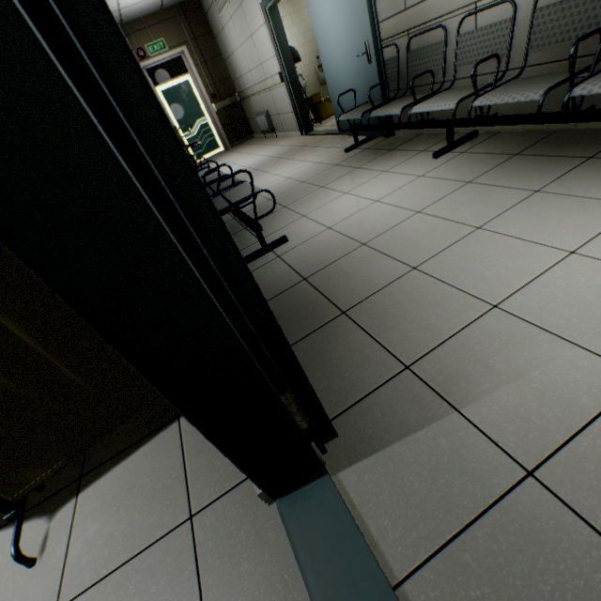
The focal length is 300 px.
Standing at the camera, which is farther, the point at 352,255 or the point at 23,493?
the point at 352,255

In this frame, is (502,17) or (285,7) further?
(285,7)

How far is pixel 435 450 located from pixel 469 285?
33.7 inches

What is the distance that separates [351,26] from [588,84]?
2909mm

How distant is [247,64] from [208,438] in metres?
8.65

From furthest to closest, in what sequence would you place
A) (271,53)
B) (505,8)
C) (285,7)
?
(285,7), (271,53), (505,8)

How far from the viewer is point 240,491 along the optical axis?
1.10 m

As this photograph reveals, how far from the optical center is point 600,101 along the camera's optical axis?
7.18 ft

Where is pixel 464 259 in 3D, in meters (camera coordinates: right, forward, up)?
(0.90, 1.66, 0.23)

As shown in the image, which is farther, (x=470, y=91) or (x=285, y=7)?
(x=285, y=7)

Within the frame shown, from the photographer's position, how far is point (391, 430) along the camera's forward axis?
3.56 ft

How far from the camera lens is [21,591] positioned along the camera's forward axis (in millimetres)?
1100

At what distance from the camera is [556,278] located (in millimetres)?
1348

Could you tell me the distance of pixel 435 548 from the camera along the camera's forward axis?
81 centimetres

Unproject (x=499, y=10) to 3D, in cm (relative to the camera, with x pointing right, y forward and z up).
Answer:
(160, 242, 234)

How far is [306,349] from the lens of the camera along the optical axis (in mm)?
1542

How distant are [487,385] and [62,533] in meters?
1.77

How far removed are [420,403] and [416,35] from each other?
3.72m

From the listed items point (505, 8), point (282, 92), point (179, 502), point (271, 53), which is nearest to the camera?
point (179, 502)

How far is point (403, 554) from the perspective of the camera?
82cm

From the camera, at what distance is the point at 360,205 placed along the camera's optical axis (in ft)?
8.82

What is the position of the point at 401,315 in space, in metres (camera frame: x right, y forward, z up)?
(0.50, 1.50, -0.08)

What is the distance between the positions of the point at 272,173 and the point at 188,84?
5.78m
